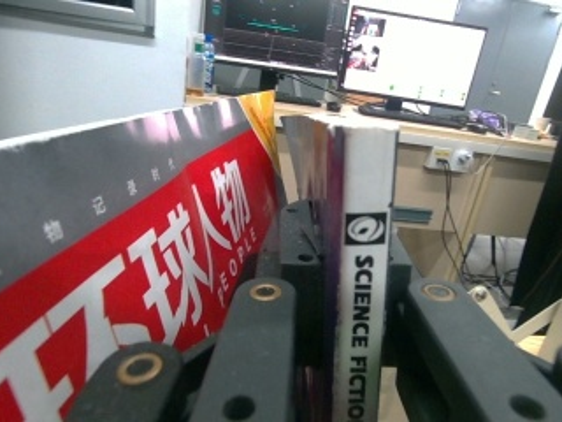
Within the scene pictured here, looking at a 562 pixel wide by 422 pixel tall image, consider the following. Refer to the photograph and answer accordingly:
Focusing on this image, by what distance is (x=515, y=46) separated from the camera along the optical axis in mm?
4190

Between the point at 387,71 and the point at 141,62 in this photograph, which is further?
the point at 387,71

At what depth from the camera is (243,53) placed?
67.54 inches

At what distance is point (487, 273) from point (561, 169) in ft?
2.634

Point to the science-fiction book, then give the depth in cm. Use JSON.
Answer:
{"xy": [359, 291], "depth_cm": 6.8}

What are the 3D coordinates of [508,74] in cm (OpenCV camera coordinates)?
(261.6, -156.6, 430.0)

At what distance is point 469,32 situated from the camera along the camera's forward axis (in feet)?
5.515

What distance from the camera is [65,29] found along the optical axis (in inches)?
48.41

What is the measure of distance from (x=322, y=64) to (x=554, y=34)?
3.939 meters

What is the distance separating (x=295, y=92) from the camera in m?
2.014

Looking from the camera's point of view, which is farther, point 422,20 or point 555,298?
point 422,20

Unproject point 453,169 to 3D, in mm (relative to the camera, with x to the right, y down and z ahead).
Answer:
(695, -166, 1513)

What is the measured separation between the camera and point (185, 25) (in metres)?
1.248

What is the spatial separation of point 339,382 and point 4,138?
1617 mm

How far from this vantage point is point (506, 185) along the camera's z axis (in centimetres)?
157.1

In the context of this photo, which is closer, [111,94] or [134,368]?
[134,368]

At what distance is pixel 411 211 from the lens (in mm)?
1606

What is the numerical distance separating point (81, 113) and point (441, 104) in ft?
5.087
